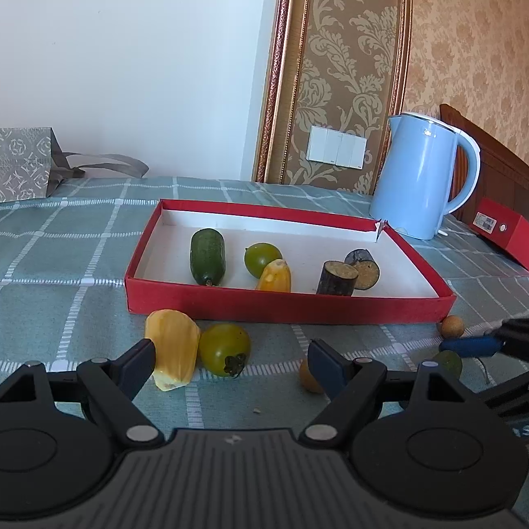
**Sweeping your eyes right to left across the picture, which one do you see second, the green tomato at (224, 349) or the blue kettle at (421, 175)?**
the green tomato

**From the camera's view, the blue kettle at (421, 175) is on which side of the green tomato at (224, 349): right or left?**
right

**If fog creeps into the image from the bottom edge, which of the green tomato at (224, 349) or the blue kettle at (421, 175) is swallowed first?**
the green tomato

